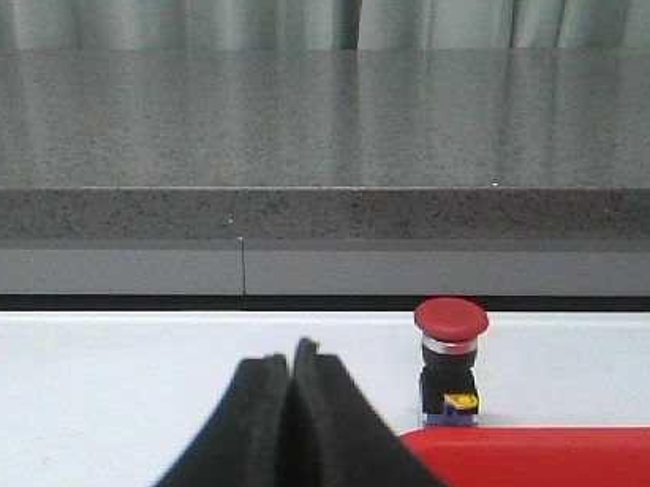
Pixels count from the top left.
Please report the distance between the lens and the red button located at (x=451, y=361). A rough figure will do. roughly 41 centimetres
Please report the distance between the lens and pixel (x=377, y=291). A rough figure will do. roughly 58 centimetres
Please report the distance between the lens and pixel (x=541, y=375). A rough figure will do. roughly 50 centimetres
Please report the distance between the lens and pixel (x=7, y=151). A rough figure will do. roughly 63 centimetres
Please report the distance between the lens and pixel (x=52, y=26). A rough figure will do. roughly 110 centimetres
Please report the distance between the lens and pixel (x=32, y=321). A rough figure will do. roughly 56 centimetres
